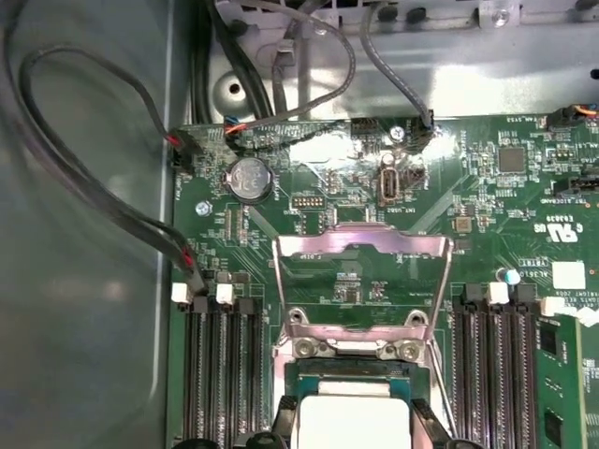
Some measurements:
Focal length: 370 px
- Judging from the image, how far is the point at (397,182) from the cpu cover located at (361,238)? Roughly is fine.
- 0.05 m.
- Need depth of the coin battery located at (249,178) from the camera. Roughly is fine.
- 0.18 m.
- Which has the larger depth value, the cpu cover located at (361,238) or the point at (273,124)?
- The point at (273,124).
- Checking: how far is the point at (535,336) from my camera right now? Roughly is fine.
- 0.16 m.
- Guess how far the point at (57,312) is from the lens. Roughly is fine.
- 0.11 m.
- which of the point at (94,402) and the point at (377,343) does the camera see from farther away
- The point at (377,343).
